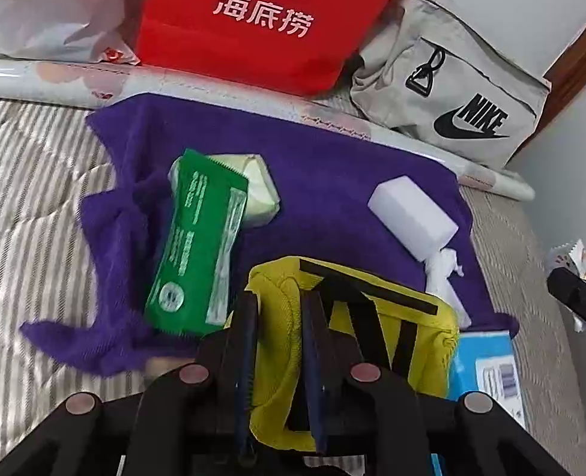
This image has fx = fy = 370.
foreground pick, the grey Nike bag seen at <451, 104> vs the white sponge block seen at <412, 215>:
The white sponge block
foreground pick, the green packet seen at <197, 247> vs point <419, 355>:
Point <419, 355>
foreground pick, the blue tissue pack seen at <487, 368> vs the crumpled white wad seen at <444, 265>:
The blue tissue pack
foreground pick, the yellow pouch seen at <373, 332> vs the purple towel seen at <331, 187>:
The yellow pouch
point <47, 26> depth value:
21.3 centimeters
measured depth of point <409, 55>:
38.1 centimeters
